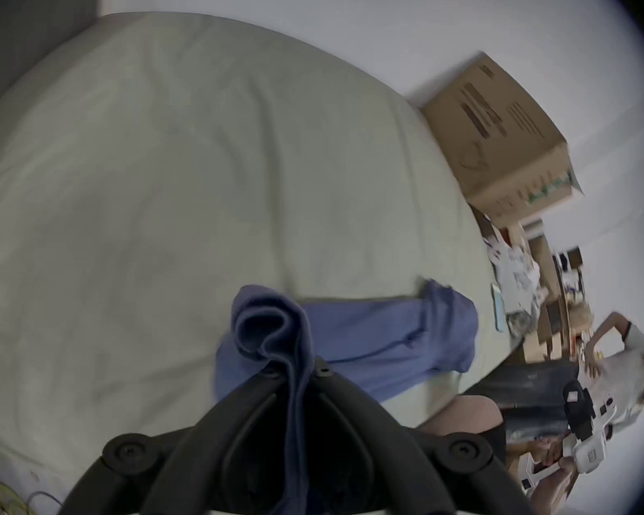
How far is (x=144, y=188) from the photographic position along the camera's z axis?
220 millimetres

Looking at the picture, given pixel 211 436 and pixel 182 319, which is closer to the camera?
pixel 211 436

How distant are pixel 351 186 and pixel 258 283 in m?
0.27

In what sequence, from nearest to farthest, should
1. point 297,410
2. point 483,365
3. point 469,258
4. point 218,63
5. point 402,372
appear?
point 297,410, point 402,372, point 218,63, point 483,365, point 469,258

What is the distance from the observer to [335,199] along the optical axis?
1.283 ft

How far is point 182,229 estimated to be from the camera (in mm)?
235

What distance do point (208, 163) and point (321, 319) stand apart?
0.26 m

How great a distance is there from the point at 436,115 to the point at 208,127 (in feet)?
3.58

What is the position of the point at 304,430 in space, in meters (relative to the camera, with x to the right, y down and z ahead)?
(-0.005, 0.073, 0.080)

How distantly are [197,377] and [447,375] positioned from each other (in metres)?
0.49

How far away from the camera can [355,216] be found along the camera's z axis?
1.331 ft

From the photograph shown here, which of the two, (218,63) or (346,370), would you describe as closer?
(346,370)

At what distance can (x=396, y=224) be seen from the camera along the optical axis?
471 mm

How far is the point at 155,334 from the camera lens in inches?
7.29

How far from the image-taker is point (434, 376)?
0.40 m

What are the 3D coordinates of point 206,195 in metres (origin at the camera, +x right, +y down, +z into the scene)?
(-0.145, -0.080, 0.264)

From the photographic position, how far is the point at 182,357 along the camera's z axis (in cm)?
19.3

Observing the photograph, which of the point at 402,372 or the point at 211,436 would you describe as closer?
the point at 211,436

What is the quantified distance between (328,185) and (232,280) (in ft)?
0.77

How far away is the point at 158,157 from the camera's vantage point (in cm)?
24.0

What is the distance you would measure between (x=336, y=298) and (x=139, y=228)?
0.27 m

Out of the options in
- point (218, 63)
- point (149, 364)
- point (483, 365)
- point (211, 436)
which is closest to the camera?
point (211, 436)

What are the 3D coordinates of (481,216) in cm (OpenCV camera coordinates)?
(74.5, -18.9, 91.9)
